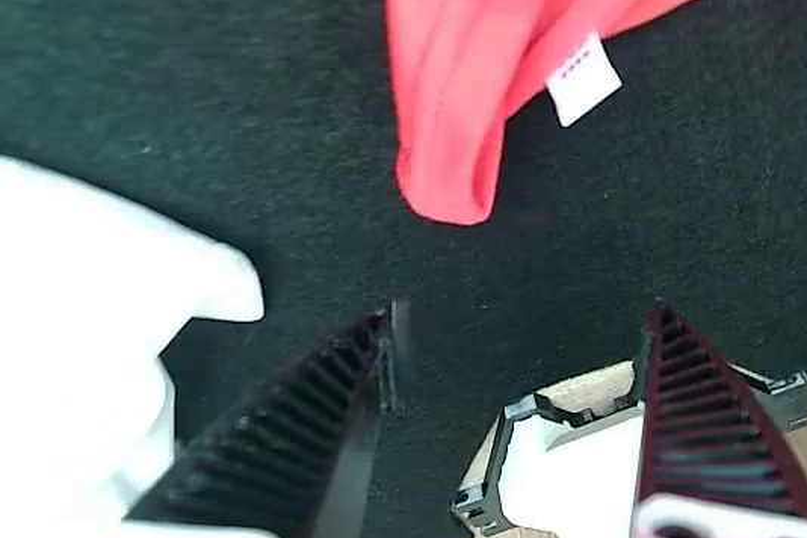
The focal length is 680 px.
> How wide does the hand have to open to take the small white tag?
About 0.016 meters across.
